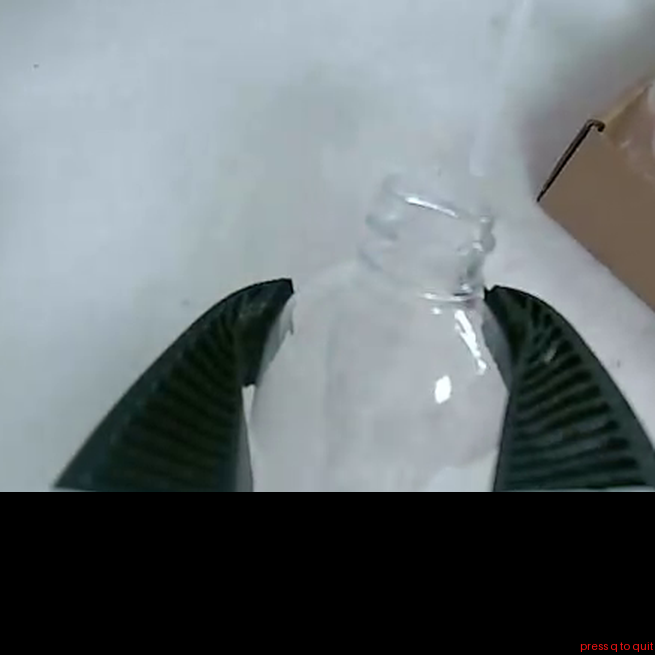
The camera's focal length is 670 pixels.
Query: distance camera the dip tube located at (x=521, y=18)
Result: Approximately 348 millimetres
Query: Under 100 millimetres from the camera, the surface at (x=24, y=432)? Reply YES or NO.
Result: NO
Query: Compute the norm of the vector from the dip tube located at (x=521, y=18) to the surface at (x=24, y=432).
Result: Approximately 294 millimetres
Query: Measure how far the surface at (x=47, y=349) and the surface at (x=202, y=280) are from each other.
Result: Approximately 54 millimetres
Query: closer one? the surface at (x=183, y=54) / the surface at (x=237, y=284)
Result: The surface at (x=237, y=284)
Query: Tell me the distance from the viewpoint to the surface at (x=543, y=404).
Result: Approximately 96 millimetres
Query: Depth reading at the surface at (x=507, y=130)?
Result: Approximately 306 millimetres
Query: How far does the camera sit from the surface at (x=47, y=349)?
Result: Approximately 233 millimetres
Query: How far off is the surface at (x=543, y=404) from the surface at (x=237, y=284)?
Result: Approximately 169 millimetres
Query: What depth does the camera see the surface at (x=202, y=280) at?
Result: Approximately 251 millimetres
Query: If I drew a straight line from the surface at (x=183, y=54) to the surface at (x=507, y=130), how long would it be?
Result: Approximately 150 millimetres
